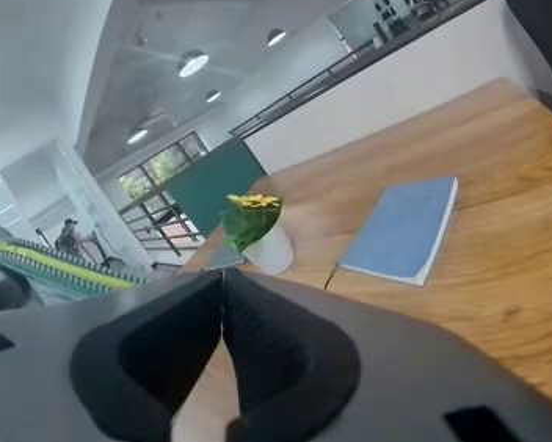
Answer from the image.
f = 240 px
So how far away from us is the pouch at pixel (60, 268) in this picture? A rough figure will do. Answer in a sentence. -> I'd say 10 centimeters.
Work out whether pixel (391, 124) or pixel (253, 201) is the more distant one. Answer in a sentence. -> My answer is pixel (391, 124).
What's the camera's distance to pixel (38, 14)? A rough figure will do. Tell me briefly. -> Maybe 101 centimeters.
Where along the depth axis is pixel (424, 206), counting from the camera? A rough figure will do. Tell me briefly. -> Around 39 centimeters.
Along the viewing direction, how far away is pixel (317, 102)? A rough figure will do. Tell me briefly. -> Looks like 77 centimeters.
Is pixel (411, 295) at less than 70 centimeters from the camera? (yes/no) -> yes
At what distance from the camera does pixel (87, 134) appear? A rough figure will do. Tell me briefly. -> Around 238 centimeters.
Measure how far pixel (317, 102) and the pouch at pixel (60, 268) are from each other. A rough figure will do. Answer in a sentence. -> My estimate is 84 centimeters.
